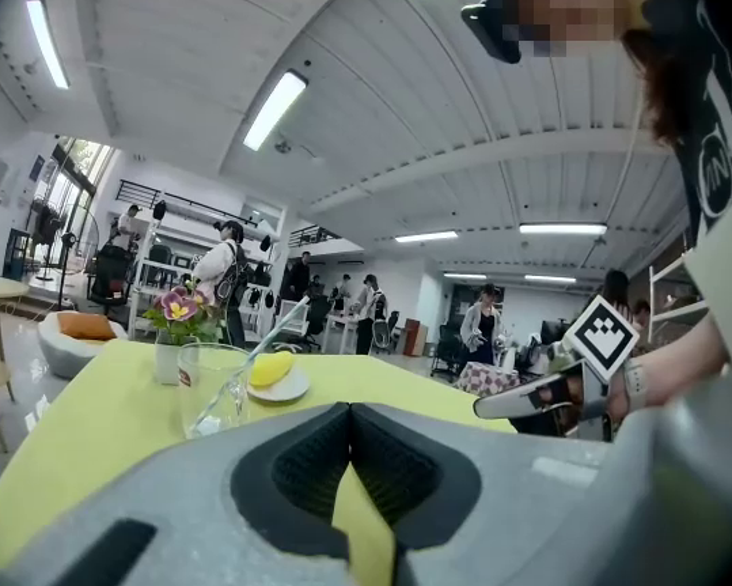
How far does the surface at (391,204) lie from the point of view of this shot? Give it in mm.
3481 mm from the camera.

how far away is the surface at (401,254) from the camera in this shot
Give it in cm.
565.2 cm from the camera.

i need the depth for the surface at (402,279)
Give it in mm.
Looks like 5532 mm.

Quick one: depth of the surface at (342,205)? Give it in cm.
It's roughly 382.0 cm from the lens.

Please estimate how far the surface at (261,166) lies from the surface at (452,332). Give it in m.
I'd say 4.500 m.

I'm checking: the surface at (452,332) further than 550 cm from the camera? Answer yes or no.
No.

